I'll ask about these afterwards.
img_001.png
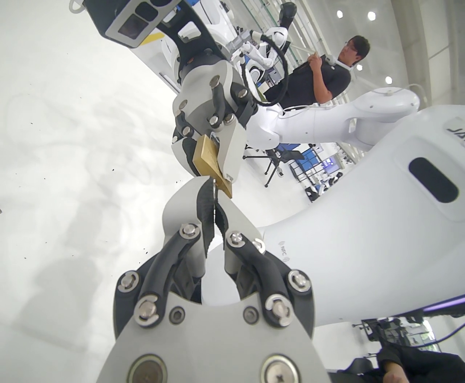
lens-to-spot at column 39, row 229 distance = 0.171 m
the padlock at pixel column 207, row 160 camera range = 0.123 m
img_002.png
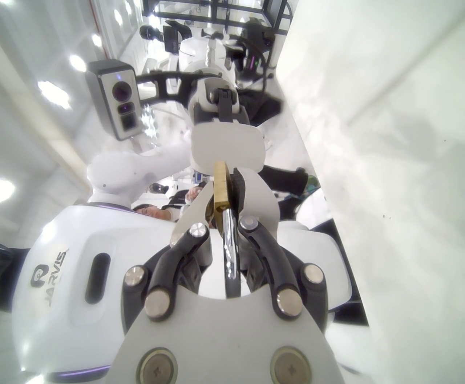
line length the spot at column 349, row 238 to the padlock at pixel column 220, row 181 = 0.221 m
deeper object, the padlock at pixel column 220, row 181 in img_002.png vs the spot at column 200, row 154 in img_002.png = The spot at column 200, row 154 in img_002.png
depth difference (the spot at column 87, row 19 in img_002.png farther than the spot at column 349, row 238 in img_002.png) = 2.641 m
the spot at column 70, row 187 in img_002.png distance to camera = 3.332 m
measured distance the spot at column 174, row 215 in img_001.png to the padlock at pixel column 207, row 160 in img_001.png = 0.050 m
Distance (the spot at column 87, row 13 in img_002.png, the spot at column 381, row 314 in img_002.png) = 5.062 m
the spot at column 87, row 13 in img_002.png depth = 2.827 m
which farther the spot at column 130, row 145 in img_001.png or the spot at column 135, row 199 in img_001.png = The spot at column 130, row 145 in img_001.png
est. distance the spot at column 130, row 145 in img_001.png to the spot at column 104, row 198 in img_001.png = 0.127 m
